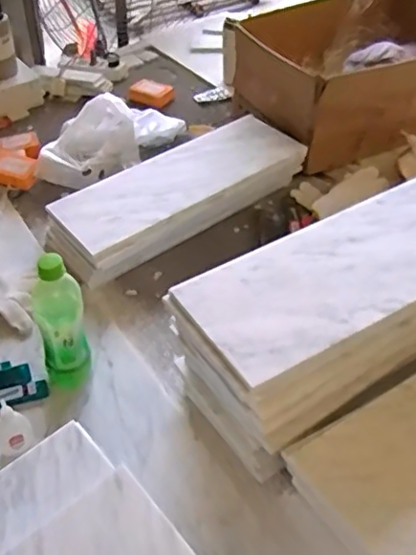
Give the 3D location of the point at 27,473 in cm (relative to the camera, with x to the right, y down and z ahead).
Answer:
(-17.1, 18.2, 56.7)

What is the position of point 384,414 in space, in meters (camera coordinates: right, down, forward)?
(0.183, 0.142, 0.692)

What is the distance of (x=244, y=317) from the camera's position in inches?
25.12

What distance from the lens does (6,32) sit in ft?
4.104

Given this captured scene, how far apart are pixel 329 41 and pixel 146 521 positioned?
3.601 feet

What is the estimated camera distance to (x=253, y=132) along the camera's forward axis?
109.4 centimetres

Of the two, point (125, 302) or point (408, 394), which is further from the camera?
point (125, 302)

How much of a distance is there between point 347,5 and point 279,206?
52.2 centimetres

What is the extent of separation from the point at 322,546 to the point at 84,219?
552 mm

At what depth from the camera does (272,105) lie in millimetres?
1162

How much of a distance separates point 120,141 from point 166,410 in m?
0.568

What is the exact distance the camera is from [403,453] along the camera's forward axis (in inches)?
26.27

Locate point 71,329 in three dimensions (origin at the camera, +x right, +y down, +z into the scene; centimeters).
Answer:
(-16.9, 6.3, 73.6)

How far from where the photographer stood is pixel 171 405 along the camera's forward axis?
31.72 inches

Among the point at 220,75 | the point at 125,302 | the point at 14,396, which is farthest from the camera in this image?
the point at 220,75

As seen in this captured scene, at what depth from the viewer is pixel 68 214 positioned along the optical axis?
3.130 ft

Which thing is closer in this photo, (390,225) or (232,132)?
(390,225)

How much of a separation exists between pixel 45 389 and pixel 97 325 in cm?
12.3

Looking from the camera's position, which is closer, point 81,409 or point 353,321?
point 353,321

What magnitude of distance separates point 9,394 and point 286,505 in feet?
1.198

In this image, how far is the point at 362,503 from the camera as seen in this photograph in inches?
24.70

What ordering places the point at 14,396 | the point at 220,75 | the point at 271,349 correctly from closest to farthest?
the point at 271,349 → the point at 14,396 → the point at 220,75

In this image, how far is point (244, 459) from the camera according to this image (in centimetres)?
72.3
